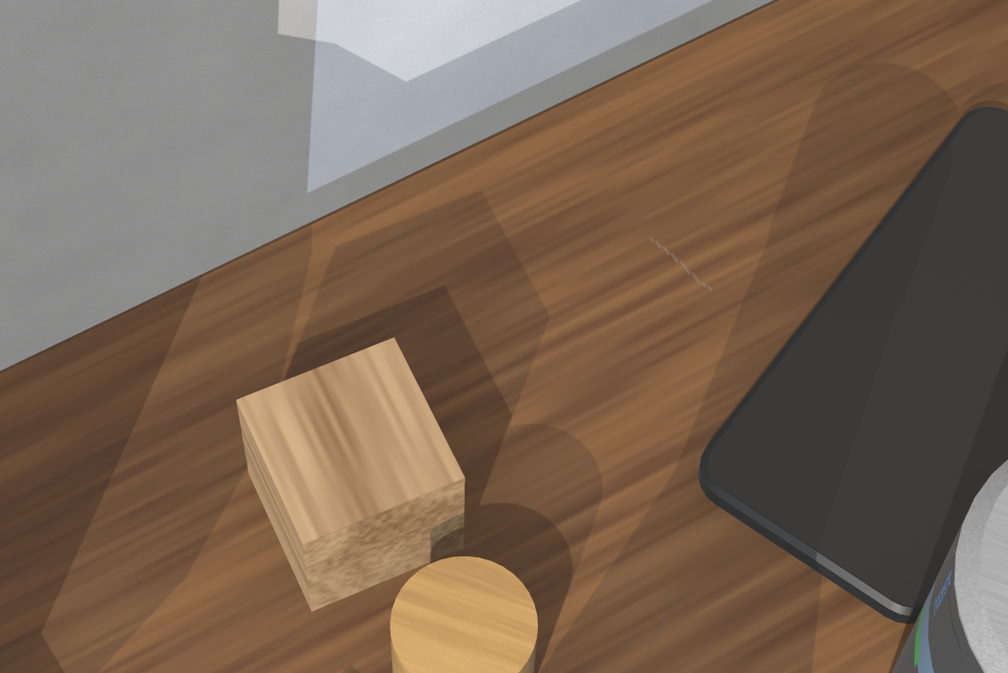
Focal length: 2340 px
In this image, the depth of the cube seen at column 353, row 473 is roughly 538 millimeters.
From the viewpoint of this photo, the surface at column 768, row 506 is 572 millimeters away.
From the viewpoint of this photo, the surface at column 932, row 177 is 619 millimeters away.
